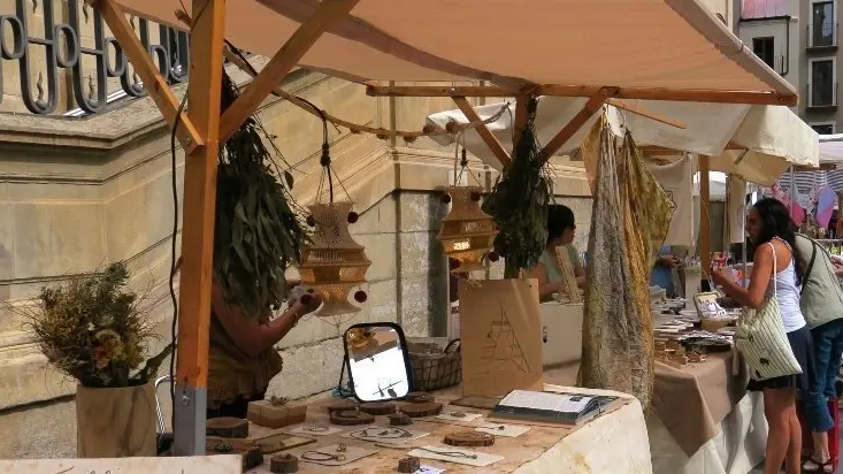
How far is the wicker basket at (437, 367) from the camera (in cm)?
393.2
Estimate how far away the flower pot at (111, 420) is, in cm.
239.6
